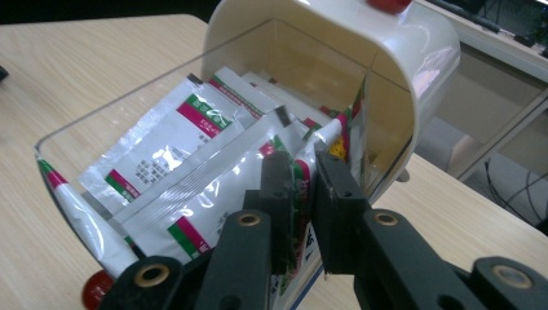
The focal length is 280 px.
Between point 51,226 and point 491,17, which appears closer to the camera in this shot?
point 51,226

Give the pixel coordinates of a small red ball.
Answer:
[97,291]

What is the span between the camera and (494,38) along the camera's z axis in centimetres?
116.8

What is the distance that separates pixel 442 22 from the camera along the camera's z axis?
194 millimetres

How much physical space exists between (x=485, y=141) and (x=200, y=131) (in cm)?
163.6

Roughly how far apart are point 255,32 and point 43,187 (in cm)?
22.6

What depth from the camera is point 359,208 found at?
2.86 inches

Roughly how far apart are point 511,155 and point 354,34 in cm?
167.8

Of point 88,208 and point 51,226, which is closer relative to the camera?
point 88,208

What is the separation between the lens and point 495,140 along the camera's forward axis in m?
1.32

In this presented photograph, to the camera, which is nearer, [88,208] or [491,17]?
[88,208]

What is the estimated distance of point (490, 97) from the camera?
4.183 feet

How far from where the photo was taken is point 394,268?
0.05 metres

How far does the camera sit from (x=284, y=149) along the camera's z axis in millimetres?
127

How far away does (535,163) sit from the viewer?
131.8 centimetres

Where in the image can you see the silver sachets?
[294,169]

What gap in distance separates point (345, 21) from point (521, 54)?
1468 mm

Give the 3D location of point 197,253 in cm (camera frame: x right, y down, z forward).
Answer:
(-2.7, 3.5, 10.0)

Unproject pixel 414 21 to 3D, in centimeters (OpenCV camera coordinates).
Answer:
(8.0, -7.6, 15.8)
